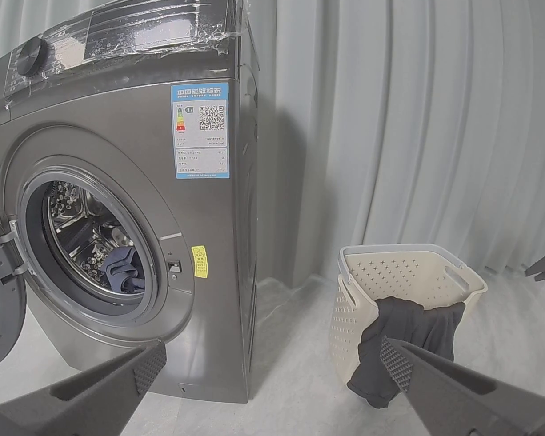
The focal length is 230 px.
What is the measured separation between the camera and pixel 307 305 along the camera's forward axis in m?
0.892

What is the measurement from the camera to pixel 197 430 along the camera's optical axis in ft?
1.411

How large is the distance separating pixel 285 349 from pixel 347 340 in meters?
0.243

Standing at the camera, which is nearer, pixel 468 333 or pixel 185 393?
pixel 185 393

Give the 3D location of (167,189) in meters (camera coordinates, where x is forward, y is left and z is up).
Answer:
(0.276, 0.133, 0.037)

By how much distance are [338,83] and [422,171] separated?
0.496 m

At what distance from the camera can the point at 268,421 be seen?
469 mm

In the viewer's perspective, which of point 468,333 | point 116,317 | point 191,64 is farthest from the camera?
point 468,333

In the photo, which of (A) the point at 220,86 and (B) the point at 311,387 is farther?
(B) the point at 311,387

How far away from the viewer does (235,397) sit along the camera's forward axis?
0.483 metres

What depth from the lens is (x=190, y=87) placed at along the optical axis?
0.229m

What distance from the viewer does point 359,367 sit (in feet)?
1.387

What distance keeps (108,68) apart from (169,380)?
2.074 ft

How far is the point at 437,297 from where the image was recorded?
63.1 cm

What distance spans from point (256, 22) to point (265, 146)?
0.413 m

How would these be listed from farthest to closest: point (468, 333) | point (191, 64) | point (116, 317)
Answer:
point (468, 333) > point (116, 317) > point (191, 64)

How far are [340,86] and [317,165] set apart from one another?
30.0 cm

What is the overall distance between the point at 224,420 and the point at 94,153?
656 mm

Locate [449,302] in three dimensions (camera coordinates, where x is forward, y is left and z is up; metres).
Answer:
(0.575, -0.543, -0.254)

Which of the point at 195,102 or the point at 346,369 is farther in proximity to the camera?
the point at 346,369

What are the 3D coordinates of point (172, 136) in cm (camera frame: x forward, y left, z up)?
(25.0, 11.6, 9.6)

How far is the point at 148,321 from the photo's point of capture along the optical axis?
0.381 meters

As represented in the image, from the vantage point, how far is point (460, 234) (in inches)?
35.97
